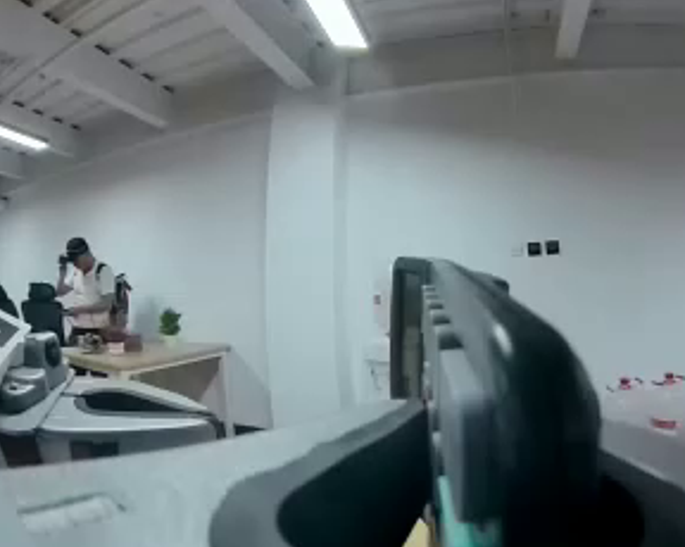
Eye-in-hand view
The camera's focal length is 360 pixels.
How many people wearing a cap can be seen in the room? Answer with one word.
One
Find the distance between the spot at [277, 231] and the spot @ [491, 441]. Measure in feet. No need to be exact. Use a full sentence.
The straight-line distance between the spot at [277, 231] and the spot @ [491, 441] is 8 feet.
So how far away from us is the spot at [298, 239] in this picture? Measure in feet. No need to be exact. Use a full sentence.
The z-distance from the camera to the spot at [298, 239] is 8 feet.
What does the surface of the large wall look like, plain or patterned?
The wall is plain white with no pattern on it.
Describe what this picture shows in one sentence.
A wide-angle view of a white-walled room shows large grey-and-black equipment in the foreground, with a person in a dark cap standing by a wooden desk with a green plant in the background.
